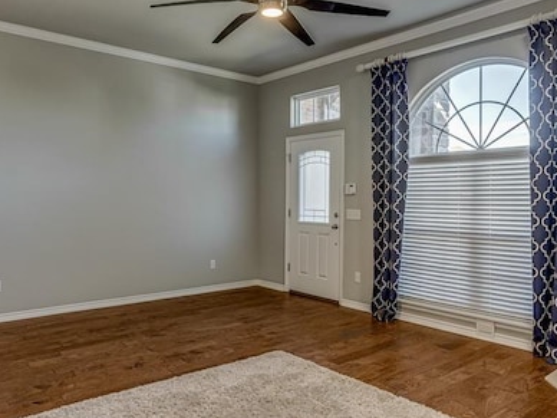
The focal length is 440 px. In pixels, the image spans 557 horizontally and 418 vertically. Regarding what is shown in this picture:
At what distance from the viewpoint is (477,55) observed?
4326 mm

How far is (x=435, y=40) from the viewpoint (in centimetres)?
464

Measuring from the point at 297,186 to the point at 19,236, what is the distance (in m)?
3.54

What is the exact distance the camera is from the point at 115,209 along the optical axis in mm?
5527

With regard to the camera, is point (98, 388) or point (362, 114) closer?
point (98, 388)

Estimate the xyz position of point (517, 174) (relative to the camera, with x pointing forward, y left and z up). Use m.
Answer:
(4.09, -2.19, 0.32)

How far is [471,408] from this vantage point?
290cm

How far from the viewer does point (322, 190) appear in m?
5.97

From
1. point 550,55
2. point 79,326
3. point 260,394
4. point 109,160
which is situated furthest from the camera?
point 109,160

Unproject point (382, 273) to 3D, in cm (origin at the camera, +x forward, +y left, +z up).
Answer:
(502, -117, -73)

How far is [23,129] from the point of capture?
15.8 feet

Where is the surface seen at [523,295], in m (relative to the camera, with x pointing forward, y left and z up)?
(4.06, -2.22, -0.78)

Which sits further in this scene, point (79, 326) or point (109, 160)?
point (109, 160)

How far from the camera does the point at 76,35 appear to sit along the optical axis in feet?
16.5

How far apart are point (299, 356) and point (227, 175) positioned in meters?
3.45

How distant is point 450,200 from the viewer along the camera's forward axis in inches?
181

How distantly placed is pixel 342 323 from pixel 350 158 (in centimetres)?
202

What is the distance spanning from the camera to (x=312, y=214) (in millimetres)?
6130

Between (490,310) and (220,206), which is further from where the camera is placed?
(220,206)

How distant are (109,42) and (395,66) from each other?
3382mm

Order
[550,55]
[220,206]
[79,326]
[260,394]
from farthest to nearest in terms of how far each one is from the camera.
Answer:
1. [220,206]
2. [79,326]
3. [550,55]
4. [260,394]

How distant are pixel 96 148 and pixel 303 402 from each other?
13.0 feet

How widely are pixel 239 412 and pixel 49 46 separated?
450 centimetres
